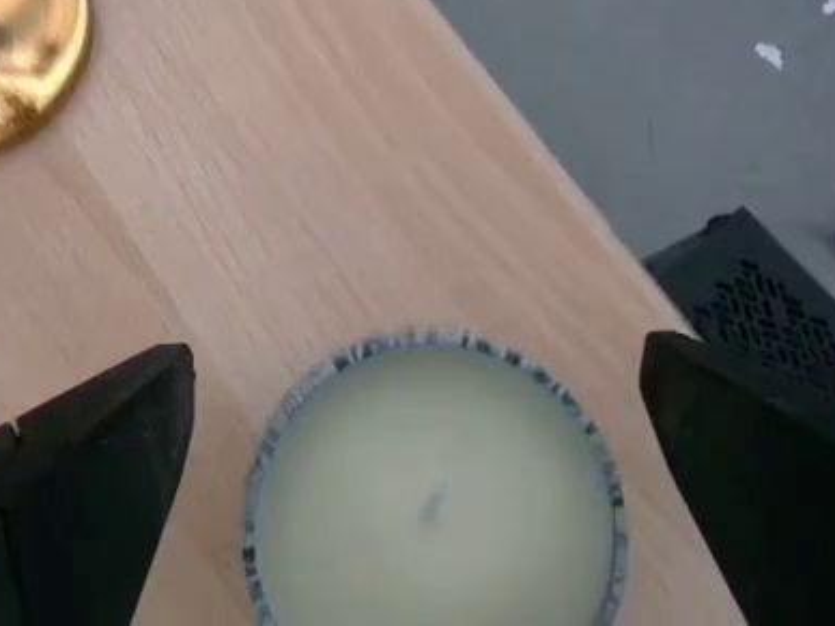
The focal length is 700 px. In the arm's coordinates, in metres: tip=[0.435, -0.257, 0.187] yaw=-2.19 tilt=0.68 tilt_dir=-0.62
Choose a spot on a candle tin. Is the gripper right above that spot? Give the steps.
Candle tin: at (431, 489)
Spot straight below the gripper: (417, 366)
Error right in the image: about 0.003 m
Error up in the image: about -0.019 m
Image right, in the arm's axes = (cos(yaw), sin(yaw)) = (cos(-2.19), sin(-2.19)) = (-0.580, -0.814)
Image up, in the arm's axes = (-sin(yaw), cos(yaw)) = (0.814, -0.580)
Move = error right * image right + error up * image up = 0.003 * (-0.580, -0.814) + (-0.019) * (0.814, -0.580) = (-0.017, 0.009) m
Target = tip + move = (0.435, -0.257) + (-0.017, 0.009) = (0.418, -0.248) m
Length of the move = sqrt((-0.017)^2 + 0.009^2) = 0.019 m
Lined up (within 0.02 m)? 0.019 < 0.02, so yes
